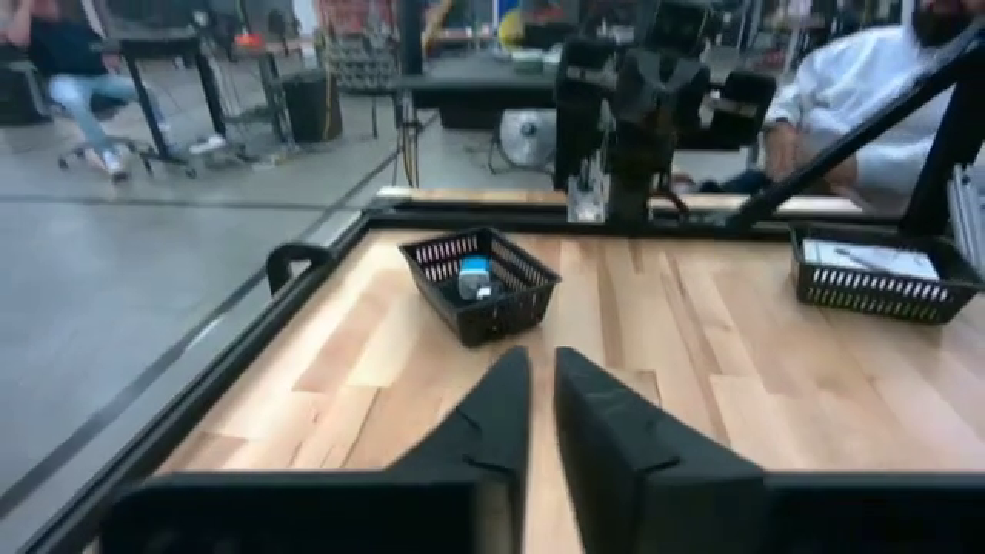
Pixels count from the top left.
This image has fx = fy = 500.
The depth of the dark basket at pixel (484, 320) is 472mm.
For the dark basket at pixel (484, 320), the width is 120mm.
